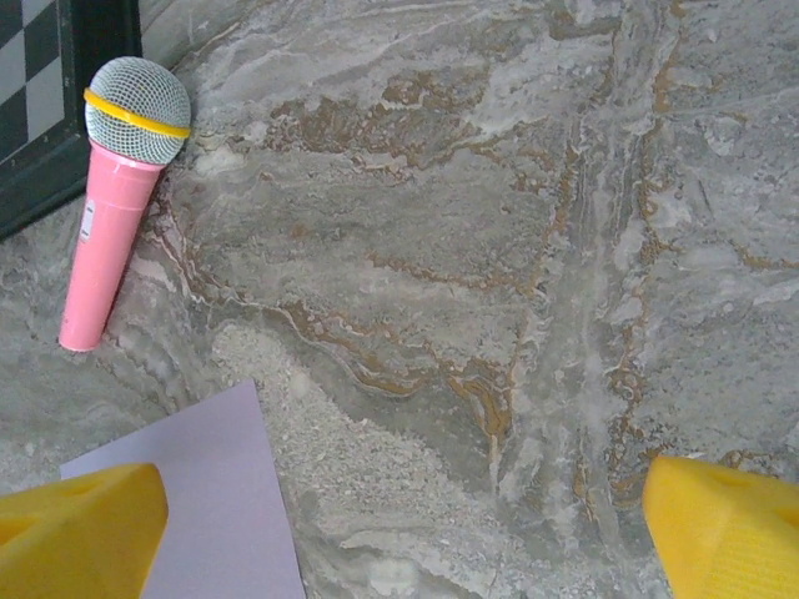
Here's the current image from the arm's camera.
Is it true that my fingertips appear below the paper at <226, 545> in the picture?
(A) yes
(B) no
B

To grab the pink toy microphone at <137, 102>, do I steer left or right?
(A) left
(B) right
A

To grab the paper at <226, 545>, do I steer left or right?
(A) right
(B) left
B

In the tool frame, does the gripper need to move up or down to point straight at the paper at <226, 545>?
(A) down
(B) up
A

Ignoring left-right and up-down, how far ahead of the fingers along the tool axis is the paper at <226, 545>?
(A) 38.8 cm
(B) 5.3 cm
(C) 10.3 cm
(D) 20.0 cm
C

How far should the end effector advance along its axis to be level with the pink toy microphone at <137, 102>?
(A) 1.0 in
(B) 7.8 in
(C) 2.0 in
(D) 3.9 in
B

